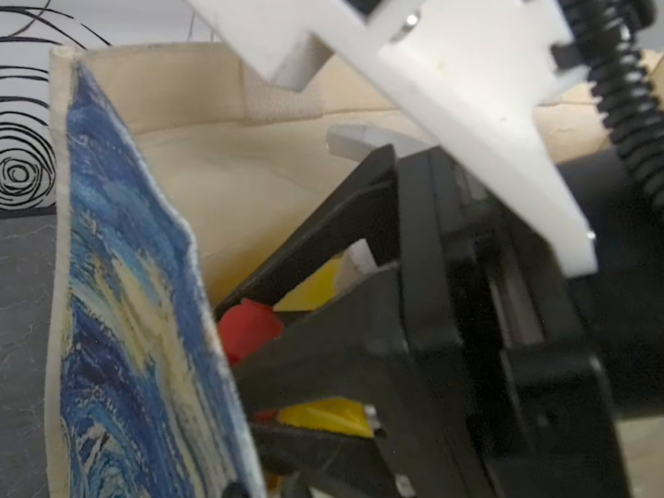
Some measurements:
**Find the depth of pixel 69,320. Answer in cm.**
19.4 centimetres from the camera.

**Compute the depth of pixel 471,375 in camera coordinates. Answer in cm.**
Its depth is about 10.6 centimetres.

**closer to camera: pixel 509,467 or pixel 157,402?**
The nearer one is pixel 509,467.

**From this vantage point, how far off is pixel 533,182 (cm)?**
About 9.7 centimetres.

